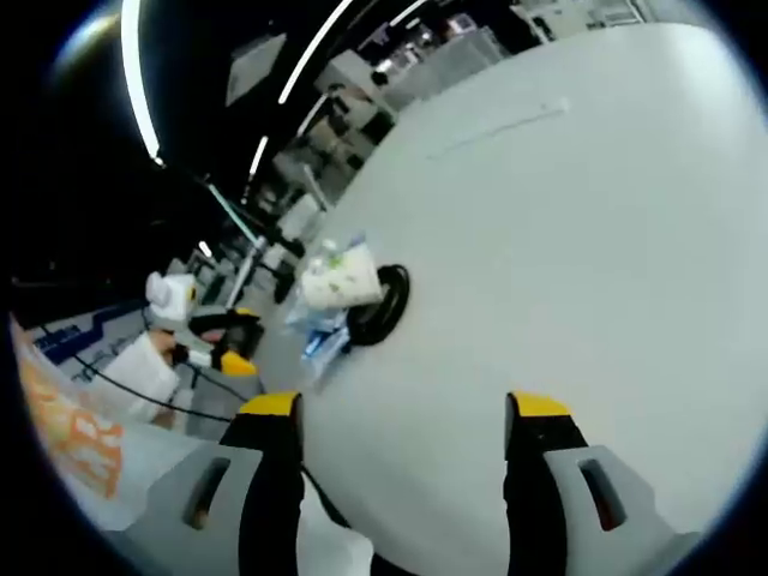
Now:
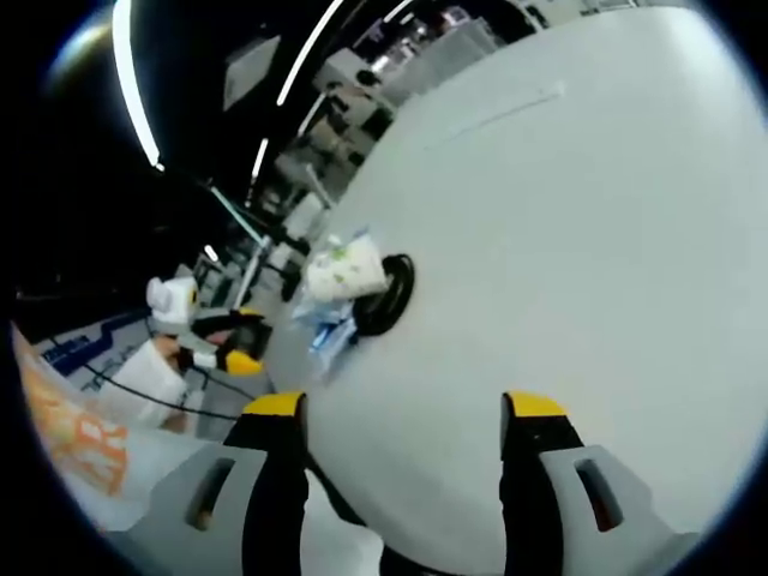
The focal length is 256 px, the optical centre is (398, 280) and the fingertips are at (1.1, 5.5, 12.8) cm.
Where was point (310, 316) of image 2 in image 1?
[303, 322]
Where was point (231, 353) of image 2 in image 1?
[226, 353]
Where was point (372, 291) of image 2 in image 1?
[367, 301]
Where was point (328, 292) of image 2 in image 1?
[322, 300]
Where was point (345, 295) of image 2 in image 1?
[339, 304]
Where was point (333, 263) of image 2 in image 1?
[328, 271]
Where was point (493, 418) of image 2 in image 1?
[491, 423]
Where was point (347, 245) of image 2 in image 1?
[343, 253]
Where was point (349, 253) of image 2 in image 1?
[345, 262]
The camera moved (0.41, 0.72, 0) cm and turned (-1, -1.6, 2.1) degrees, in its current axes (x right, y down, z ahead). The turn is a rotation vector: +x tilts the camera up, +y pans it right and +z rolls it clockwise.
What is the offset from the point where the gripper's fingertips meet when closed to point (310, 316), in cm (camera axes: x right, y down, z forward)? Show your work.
Match in image 1: (303, 322)
Lens distortion: small
With the camera's turn undone = (303, 322) rotated by (1, 1.6, -2.1) degrees = (313, 320)
Disparity in y = 320 − 316 = 4 px, too small to triangulate
Depth ≈ 31.1 cm
Right of the camera ≈ -11.2 cm
Down from the camera ≈ 4.5 cm
Offset = (right, down, depth) − fingertips = (-11.2, 4.5, 31.1) − (1.1, 5.5, 12.8) = (-12.3, -1.0, 18.3) cm
Is that point where the fingertips would close? no
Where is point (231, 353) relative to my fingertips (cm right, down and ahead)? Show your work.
Match in image 1: (226, 353)
Lens distortion: too large to triangulate
Depth ≈ 26.8 cm
Right of the camera ≈ -21.5 cm
Down from the camera ≈ 9.4 cm
Offset = (right, down, depth) − fingertips = (-21.5, 9.4, 26.8) − (1.1, 5.5, 12.8) = (-22.6, 3.9, 14.0) cm
Is that point where the fingertips would close? no
